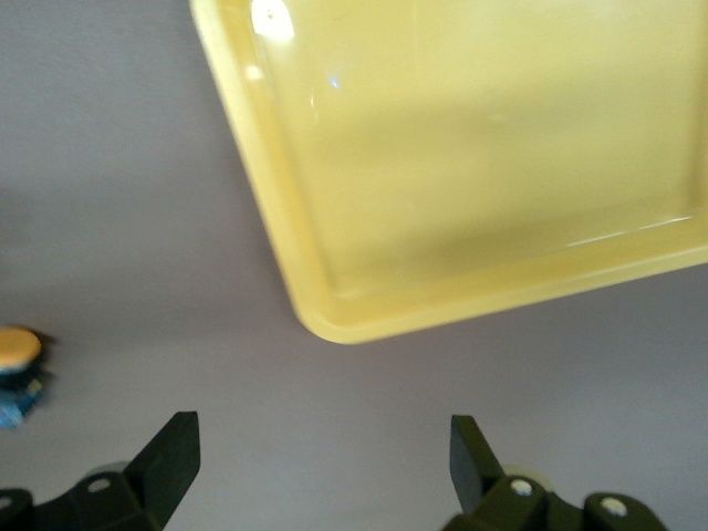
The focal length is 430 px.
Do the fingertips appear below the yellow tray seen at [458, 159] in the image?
Yes.
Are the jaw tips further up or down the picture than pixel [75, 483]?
In the picture, the jaw tips appear further up.
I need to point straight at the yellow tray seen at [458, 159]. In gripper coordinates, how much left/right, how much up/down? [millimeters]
It's 83 mm to the right and 118 mm up.
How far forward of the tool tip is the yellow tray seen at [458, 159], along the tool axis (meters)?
0.150 m.
